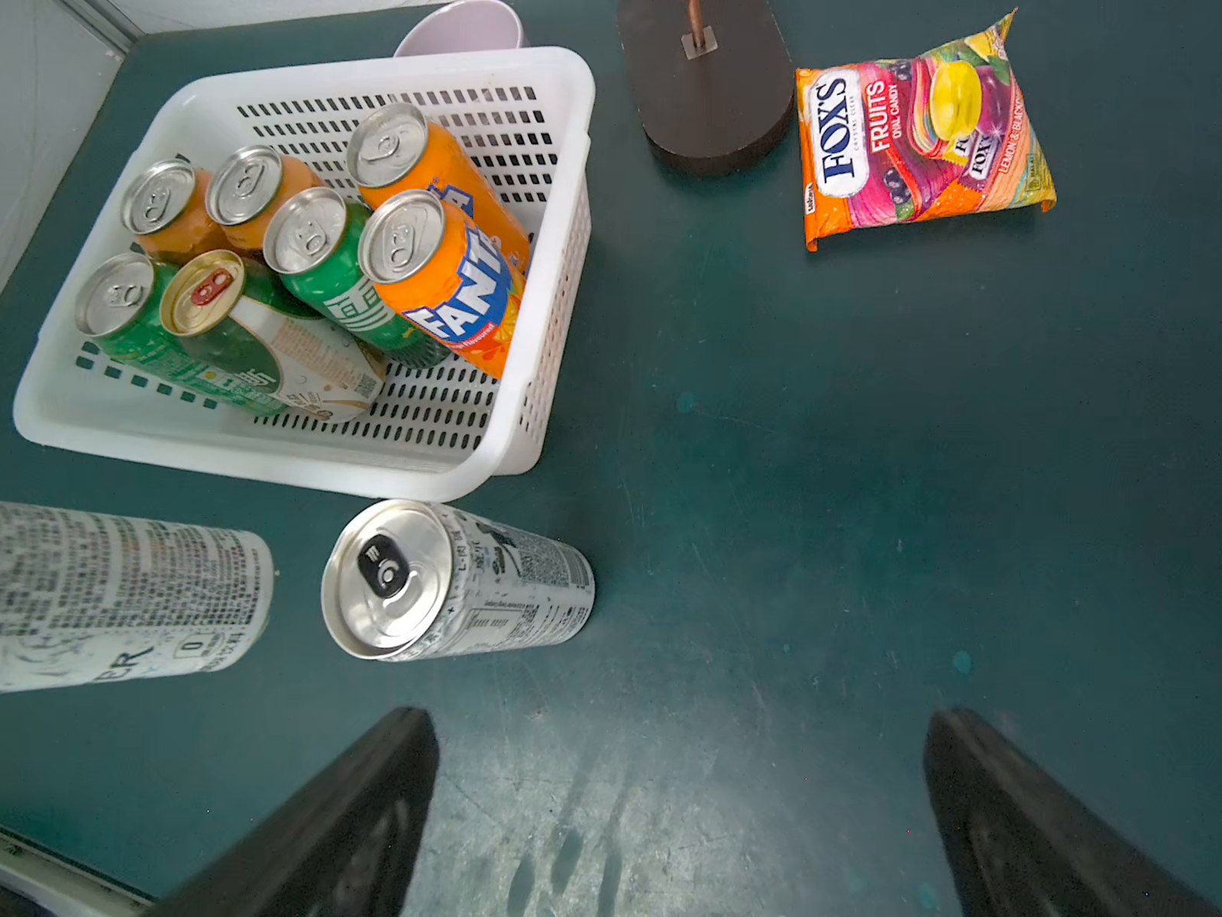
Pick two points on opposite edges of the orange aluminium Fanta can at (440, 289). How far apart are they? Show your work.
Real span ≈ 6.1 cm
Edge pixels: (416, 324), (482, 231)
Span in the image = √((482 − 416)² + (324 − 231)²) = 114 px
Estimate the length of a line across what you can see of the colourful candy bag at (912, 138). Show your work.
Real span ≈ 10.8 cm
Edge pixels: (895, 60), (931, 219)
Span in the image = √((931 − 895)² + (219 − 60)²) = 163 px
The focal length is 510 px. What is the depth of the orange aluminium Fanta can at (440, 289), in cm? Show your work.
Distance from the camera = focal length × real span ÷ span in the image = 510 × 6.1 ÷ 114 = 27.3 cm
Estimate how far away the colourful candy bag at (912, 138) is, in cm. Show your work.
Distance from the camera = focal length × real span ÷ span in the image = 510 × 10.8 ÷ 163 = 33.8 cm
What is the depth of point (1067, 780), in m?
0.25
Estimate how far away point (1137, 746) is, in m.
0.25
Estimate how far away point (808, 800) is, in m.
0.27
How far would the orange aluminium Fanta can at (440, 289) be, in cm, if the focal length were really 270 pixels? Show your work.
Distance from the camera = focal length × real span ÷ span in the image = 270 × 6.1 ÷ 114 = 14.4 cm
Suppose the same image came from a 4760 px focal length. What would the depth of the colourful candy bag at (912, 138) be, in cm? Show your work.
Distance from the camera = focal length × real span ÷ span in the image = 4760 × 10.8 ÷ 163 = 315.4 cm
